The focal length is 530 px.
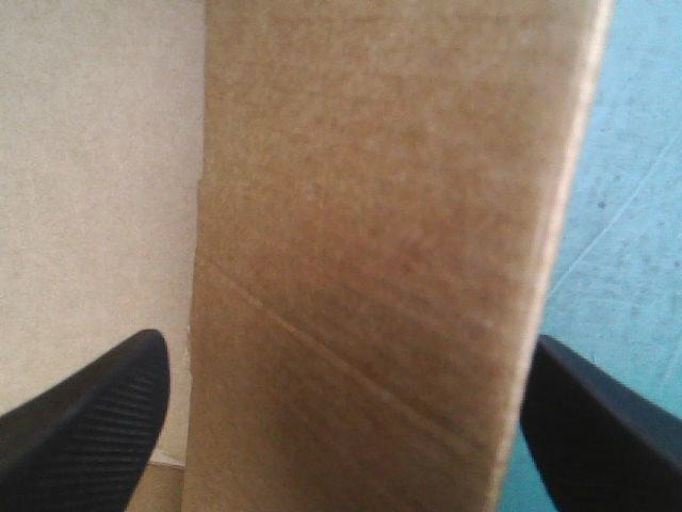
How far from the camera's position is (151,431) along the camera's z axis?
111 mm

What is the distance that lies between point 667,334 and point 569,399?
0.105 m

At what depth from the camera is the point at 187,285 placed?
0.195m

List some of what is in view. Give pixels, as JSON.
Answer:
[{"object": "wall", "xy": [373, 192]}]

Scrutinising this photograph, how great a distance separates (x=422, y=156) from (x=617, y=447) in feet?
0.180

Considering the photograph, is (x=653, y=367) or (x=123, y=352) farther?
(x=653, y=367)

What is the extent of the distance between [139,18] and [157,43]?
0.010 metres

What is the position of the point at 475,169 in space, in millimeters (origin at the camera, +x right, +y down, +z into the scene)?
(20, -9, 76)

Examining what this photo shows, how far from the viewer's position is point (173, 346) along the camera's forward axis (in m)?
0.199

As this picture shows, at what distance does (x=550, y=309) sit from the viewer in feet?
0.598

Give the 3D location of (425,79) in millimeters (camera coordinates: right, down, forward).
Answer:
(13, -23, 81)

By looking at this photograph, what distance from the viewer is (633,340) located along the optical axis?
0.181m

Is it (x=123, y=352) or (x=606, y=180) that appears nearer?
(x=123, y=352)

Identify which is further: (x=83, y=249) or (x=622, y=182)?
(x=83, y=249)

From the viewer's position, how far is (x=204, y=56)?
0.182 m

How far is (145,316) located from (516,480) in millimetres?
149

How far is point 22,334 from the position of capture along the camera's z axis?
0.206 meters

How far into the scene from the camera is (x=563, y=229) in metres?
0.178
